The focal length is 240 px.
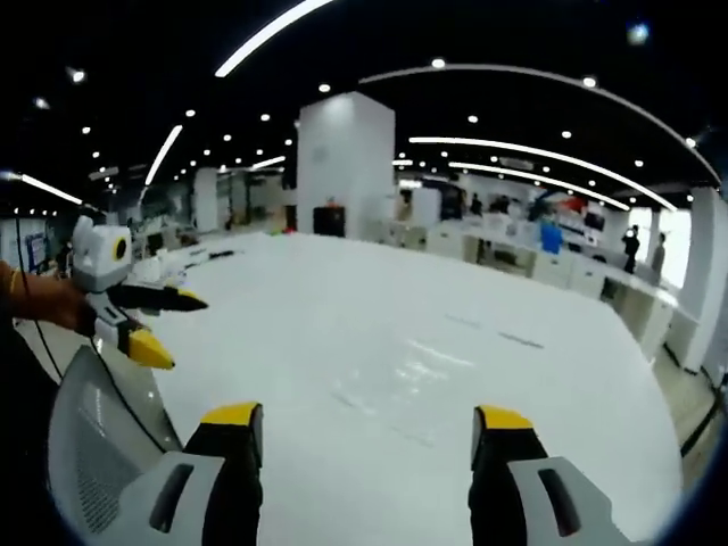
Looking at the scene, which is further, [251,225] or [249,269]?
[251,225]

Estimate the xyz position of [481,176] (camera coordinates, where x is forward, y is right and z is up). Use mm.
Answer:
(5123, 2965, 2889)

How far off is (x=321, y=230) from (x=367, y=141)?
4.310 feet

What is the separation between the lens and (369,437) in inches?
10.26

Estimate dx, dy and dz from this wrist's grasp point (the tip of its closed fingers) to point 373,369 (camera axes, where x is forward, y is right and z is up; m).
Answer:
(0.261, 0.003, -0.077)

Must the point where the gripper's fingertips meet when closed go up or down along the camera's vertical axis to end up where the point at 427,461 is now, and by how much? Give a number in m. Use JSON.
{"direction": "down", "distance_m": 0.146}

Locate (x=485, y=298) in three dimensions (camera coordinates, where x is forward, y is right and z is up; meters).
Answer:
(0.696, 0.379, -0.026)

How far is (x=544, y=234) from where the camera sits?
193.1cm

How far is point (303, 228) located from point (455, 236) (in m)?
1.99

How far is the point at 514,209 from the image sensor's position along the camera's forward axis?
197.38 inches

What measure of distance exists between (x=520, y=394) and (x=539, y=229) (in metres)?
2.46

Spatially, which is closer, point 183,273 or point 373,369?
point 373,369

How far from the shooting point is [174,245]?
380.7 cm

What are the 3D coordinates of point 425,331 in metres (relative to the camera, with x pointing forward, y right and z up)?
(0.507, 0.132, -0.090)

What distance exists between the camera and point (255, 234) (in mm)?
1588

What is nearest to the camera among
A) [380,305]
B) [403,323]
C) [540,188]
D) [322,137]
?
[403,323]

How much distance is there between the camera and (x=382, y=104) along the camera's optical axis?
263.4 cm

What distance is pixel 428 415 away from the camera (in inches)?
11.61

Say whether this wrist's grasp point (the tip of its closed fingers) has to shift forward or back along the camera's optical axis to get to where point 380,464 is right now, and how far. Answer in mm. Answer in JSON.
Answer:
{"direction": "forward", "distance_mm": 96}

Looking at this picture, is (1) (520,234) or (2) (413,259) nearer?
(2) (413,259)

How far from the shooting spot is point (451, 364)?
0.40 metres

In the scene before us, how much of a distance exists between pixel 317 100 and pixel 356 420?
11.549ft

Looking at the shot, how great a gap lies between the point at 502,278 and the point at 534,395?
71.2cm

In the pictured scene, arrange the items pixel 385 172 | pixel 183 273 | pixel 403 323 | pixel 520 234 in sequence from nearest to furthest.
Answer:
pixel 403 323, pixel 183 273, pixel 520 234, pixel 385 172

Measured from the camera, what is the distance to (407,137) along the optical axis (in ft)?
14.75

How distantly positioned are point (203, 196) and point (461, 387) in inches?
234.23

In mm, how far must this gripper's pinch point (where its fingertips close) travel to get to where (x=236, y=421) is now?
82
